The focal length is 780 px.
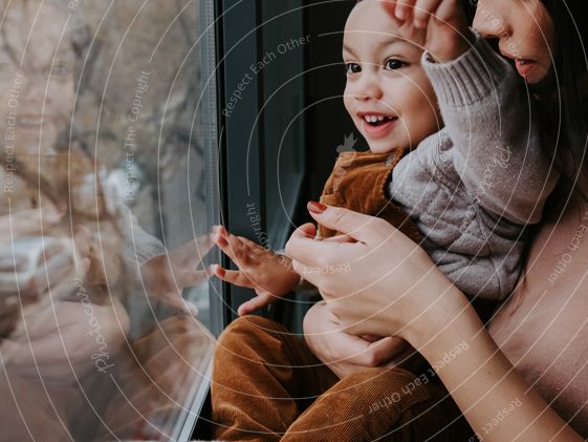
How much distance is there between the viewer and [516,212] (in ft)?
1.74

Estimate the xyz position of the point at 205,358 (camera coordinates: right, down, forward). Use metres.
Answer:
(-0.06, 0.10, 0.58)

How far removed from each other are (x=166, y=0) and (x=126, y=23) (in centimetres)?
3

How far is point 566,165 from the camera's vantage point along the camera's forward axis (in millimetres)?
532

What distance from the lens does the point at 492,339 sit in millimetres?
543

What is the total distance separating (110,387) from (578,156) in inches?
14.4

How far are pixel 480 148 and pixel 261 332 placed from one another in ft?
0.67

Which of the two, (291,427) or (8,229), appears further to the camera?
(291,427)

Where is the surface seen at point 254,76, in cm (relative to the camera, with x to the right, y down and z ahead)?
(-3, -10, 56)

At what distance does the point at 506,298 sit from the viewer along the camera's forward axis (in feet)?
1.78

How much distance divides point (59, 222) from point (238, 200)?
0.14 metres

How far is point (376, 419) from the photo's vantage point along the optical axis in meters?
0.55

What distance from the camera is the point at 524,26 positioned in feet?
1.69

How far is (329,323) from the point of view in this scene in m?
0.57

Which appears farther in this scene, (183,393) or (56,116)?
(183,393)

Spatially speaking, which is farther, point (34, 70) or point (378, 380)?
point (378, 380)

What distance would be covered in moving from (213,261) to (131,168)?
98 millimetres

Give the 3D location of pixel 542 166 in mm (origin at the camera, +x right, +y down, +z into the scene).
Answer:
(172, -38, 528)

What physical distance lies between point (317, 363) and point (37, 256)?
21cm

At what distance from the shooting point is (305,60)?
0.54 metres

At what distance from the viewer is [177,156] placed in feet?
1.84
